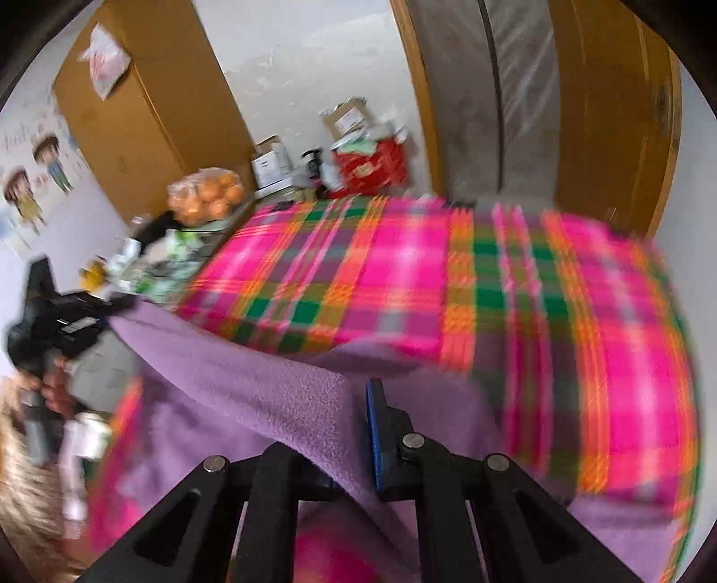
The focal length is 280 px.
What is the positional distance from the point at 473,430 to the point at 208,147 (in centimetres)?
145.4

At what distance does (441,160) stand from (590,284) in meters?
1.32

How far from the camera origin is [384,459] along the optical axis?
7.2cm

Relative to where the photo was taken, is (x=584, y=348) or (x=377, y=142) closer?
(x=584, y=348)

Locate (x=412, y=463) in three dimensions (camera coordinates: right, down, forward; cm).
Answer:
(1.7, 4.3, 7.0)

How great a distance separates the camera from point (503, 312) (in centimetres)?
24.4

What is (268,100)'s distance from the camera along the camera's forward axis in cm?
109.6

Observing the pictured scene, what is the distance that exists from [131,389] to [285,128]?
1.47 metres

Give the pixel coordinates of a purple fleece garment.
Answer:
(251, 385)

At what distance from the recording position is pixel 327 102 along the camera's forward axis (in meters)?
1.08

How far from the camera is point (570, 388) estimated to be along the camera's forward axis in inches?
7.00

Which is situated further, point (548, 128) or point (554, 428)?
point (548, 128)

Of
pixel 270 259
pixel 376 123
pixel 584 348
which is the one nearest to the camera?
pixel 584 348

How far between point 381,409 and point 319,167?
4.983 feet

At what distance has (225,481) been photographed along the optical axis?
0.06 metres

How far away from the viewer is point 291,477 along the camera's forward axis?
63 mm

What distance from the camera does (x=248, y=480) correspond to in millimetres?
63

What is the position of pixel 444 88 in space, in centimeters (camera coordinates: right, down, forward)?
(48.2, -123.0, 106.0)
